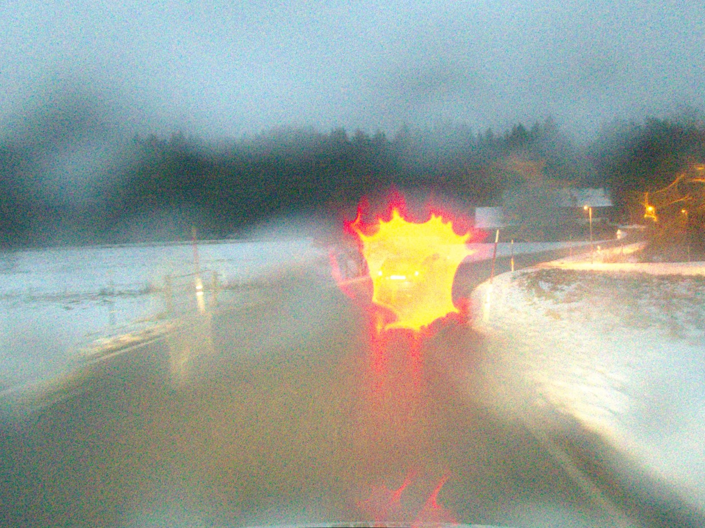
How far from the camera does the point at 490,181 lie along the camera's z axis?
697 inches

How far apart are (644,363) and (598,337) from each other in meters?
3.27

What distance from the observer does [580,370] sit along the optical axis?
10379 millimetres

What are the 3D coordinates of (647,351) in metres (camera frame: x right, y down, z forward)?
(4.84, 1.37, 11.69)

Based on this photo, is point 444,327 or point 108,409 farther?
point 444,327

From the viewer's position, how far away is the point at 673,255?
71.9 meters

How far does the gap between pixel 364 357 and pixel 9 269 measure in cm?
7228

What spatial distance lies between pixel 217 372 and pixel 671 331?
8.61 metres

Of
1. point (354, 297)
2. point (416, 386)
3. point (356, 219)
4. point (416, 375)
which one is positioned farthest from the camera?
point (356, 219)

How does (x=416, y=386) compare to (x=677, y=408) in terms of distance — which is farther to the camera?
(x=416, y=386)

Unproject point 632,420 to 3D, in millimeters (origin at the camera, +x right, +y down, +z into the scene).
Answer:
(2904, 1553, 7407)

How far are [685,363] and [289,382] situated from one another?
5.76 metres

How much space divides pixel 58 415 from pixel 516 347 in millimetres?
8101

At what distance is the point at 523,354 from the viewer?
12.1 meters

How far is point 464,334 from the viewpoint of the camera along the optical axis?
14.7 metres

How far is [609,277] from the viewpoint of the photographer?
35039mm

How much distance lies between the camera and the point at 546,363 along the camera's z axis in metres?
10.8

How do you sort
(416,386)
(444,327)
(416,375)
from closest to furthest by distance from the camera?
(416,386), (416,375), (444,327)

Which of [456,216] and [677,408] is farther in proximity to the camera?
[456,216]

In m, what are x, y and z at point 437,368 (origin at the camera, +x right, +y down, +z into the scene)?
(1.24, 1.45, 10.42)

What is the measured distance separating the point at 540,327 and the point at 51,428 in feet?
40.3

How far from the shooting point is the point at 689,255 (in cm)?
7270

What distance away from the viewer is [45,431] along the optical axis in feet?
20.7
